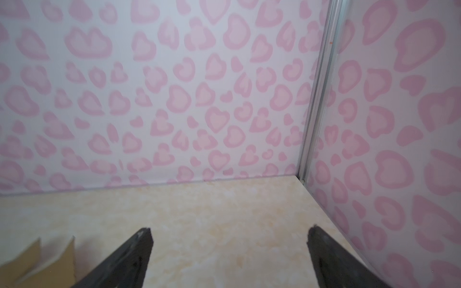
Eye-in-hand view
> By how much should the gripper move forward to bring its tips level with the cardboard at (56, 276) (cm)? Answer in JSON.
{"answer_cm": 8.2}
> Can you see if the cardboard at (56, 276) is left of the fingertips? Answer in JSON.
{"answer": true}
